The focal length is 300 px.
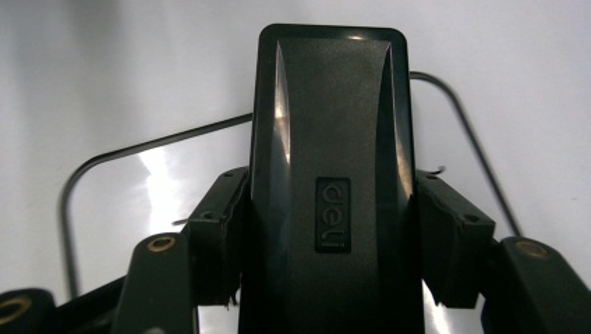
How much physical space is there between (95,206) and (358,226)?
0.324 ft

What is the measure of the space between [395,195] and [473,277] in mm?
25

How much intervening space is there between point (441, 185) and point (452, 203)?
1.2 centimetres

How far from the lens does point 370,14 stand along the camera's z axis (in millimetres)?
144

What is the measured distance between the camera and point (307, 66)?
3.39 inches

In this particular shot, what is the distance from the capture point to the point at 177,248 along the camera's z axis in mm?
57

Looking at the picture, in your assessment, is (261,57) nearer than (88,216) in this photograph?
Yes

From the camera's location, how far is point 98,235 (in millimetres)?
111

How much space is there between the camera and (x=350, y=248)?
7.5 centimetres

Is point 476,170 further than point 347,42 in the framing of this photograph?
Yes

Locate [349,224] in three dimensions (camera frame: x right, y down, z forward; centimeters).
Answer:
(1.4, 1.5, 7.6)

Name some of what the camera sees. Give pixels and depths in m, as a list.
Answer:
- box (332,139): 0.081 m

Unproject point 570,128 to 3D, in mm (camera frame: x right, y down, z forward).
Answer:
(123, -17, 134)

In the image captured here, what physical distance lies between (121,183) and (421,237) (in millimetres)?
107

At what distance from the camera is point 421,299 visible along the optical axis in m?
0.072

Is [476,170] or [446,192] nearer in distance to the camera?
[446,192]

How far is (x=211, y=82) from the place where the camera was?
131mm

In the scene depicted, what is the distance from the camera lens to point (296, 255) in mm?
75
